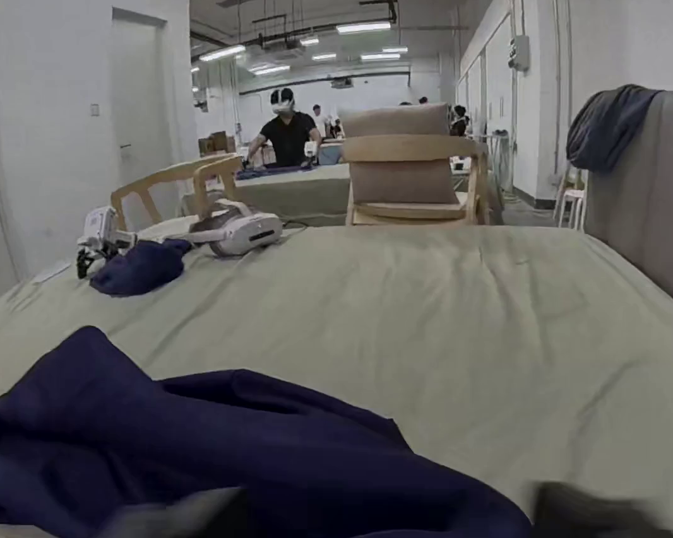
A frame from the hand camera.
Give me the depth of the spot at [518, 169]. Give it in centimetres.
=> 370.3 centimetres
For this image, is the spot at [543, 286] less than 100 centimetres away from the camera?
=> yes
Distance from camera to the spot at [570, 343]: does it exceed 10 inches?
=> yes
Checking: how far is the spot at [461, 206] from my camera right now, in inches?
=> 50.9 inches
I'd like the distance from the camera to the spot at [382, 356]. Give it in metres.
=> 0.389 metres
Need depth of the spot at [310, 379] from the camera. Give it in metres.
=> 0.364 metres
